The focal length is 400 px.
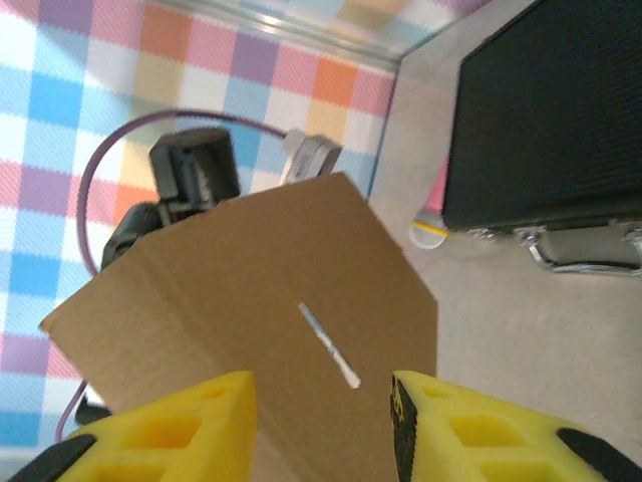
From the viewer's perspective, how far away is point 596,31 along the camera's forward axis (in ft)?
0.918

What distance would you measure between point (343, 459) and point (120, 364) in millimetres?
78

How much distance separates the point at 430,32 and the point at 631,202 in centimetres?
56.5

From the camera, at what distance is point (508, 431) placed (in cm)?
6.7

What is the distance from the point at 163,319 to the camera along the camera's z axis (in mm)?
112

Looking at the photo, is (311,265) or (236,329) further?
(311,265)

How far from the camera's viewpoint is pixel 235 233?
0.496 feet

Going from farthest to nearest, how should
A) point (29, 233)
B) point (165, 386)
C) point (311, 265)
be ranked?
1. point (29, 233)
2. point (311, 265)
3. point (165, 386)

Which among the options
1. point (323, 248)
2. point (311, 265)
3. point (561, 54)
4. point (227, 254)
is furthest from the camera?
point (561, 54)

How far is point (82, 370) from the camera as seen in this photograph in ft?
0.376

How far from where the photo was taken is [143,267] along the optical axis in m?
0.111

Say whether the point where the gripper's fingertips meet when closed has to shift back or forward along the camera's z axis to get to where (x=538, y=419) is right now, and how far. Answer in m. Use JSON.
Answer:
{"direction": "back", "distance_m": 0.026}

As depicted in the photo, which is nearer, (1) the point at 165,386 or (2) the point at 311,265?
(1) the point at 165,386

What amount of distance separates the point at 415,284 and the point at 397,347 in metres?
0.107

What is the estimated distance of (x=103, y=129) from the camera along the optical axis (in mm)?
771

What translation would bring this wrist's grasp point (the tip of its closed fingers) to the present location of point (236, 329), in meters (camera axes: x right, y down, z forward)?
(-0.027, -0.008, 0.031)

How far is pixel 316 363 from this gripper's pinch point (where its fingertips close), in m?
0.056

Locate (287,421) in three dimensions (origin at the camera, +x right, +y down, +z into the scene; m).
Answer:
(-0.009, 0.055, 0.120)

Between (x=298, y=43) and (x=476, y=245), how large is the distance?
1.919 feet

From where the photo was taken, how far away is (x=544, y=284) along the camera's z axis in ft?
1.197

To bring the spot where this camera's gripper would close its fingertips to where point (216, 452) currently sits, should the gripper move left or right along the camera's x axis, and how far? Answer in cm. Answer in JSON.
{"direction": "left", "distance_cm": 1.7}

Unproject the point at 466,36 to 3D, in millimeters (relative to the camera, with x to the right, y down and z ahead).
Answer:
(223, -304, 578)

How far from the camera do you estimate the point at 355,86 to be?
858mm

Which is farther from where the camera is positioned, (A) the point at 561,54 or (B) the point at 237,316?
(A) the point at 561,54

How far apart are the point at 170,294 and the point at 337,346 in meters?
0.080

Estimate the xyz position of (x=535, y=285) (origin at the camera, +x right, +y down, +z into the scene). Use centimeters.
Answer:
(21.0, 4.1, 37.5)

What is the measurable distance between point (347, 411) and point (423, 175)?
1.774 feet
